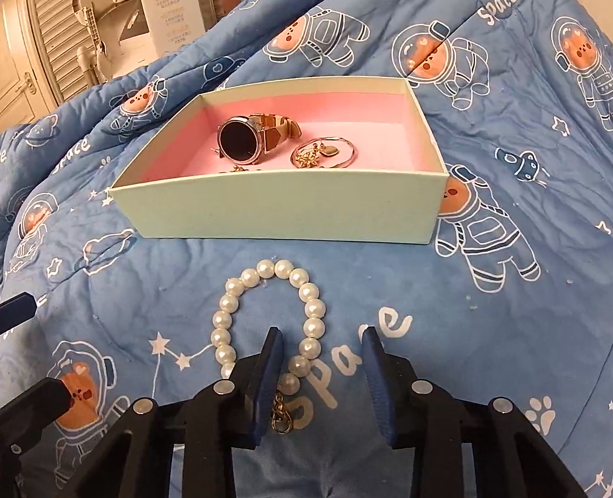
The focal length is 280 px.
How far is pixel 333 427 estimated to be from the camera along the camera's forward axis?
0.309ft

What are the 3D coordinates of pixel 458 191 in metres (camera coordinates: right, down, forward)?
(0.104, -0.041, 0.169)

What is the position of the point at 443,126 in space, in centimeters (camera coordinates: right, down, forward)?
(12.9, -11.9, 22.4)

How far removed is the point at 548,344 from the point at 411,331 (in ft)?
0.261

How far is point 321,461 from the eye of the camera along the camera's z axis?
8.5 centimetres

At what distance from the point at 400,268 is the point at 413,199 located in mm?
37

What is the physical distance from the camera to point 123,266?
162 millimetres

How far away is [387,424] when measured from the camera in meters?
0.064

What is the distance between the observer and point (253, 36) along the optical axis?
257 millimetres

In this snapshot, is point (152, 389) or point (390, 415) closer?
point (390, 415)

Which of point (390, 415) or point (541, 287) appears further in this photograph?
point (541, 287)

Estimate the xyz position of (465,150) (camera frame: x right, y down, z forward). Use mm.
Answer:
(135, -87, 199)

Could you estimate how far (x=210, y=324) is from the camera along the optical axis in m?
0.131

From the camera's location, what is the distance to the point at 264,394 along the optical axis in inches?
3.00

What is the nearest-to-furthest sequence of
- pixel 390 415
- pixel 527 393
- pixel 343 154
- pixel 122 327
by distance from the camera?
pixel 390 415 < pixel 527 393 < pixel 122 327 < pixel 343 154

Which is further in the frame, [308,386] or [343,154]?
[343,154]

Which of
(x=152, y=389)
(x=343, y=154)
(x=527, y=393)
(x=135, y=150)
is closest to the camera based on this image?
(x=527, y=393)

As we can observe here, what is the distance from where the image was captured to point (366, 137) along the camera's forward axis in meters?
0.219

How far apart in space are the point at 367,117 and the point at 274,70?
11.8 centimetres

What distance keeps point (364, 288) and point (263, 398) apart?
76mm

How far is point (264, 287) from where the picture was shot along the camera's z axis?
0.457 feet

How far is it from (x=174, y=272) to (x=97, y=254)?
0.086 meters
